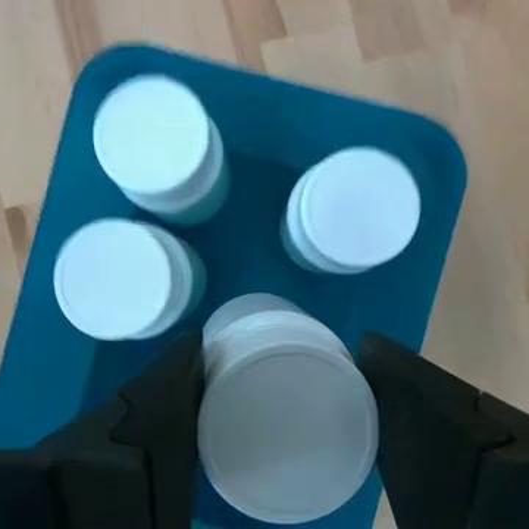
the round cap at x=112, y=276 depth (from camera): 14.0 centimeters.
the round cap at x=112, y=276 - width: 3.4 centimeters.
